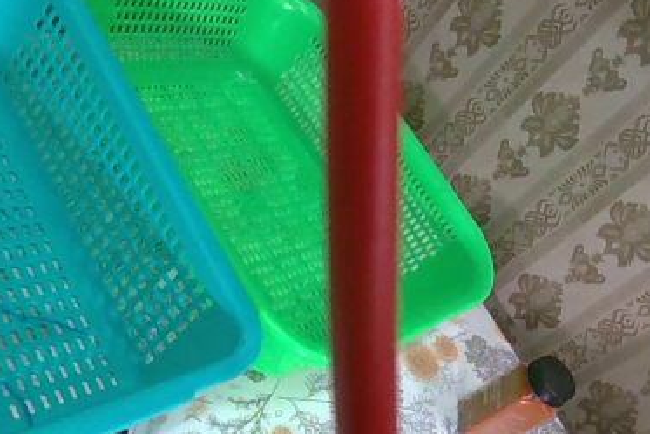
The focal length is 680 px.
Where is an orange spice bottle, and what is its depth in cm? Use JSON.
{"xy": [523, 398], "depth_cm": 55.8}
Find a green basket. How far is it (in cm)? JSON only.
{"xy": [218, 46], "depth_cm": 65.9}
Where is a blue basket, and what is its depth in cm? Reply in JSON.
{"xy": [35, 293], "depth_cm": 44.7}
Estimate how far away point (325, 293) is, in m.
0.602
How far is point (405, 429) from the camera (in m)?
0.580
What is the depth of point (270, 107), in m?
0.689
